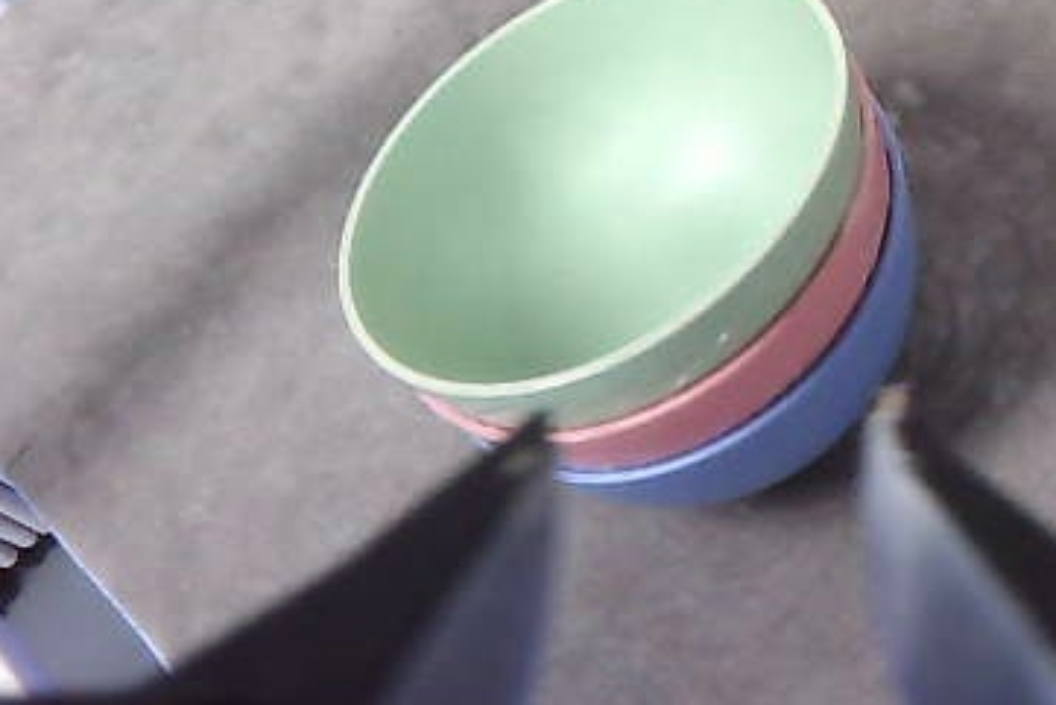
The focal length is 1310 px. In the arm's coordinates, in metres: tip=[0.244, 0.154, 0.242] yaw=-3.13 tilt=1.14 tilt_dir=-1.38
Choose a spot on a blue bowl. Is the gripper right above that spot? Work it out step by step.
Blue bowl: pixel (826, 405)
Going straight down, the gripper lands: below the picture
Gap right in the picture ≈ -0.033 m
Gap up in the picture ≈ 0.110 m
Picture right, in the arm's axes = (cos(yaw), sin(yaw)) = (cos(-3.13), sin(-3.13)) = (-1.000, -0.012)
Picture up, in the arm's axes = (-sin(yaw), cos(yaw)) = (0.012, -1.000)
Move = gap right * picture right + gap up * picture up = -0.033 * (-1.000, -0.012) + 0.110 * (0.012, -1.000) = (0.034, -0.110) m
New position = tip + move = (0.244, 0.154) + (0.034, -0.110) = (0.278, 0.044) m
Distance to move = sqrt(0.034^2 + (-0.110)^2) = 0.115 m
Lined up (within 0.02 m)? 0.115 >= 0.02, so no
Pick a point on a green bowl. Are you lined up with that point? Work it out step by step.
Green bowl: pixel (618, 185)
Going straight down, the gripper lands: below the picture
Gap right in the picture ≈ -0.100 m
Gap up in the picture ≈ 0.213 m
Picture right, in the arm's axes = (cos(yaw), sin(yaw)) = (cos(-3.13), sin(-3.13)) = (-1.000, -0.012)
Picture up, in the arm's axes = (-sin(yaw), cos(yaw)) = (0.012, -1.000)
Move = gap right * picture right + gap up * picture up = -0.100 * (-1.000, -0.012) + 0.213 * (0.012, -1.000) = (0.103, -0.212) m
New position = tip + move = (0.244, 0.154) + (0.103, -0.212) = (0.347, -0.058) m
Distance to move = sqrt(0.103^2 + (-0.212)^2) = 0.236 m
Lined up (within 0.02 m)? 0.236 >= 0.02, so no
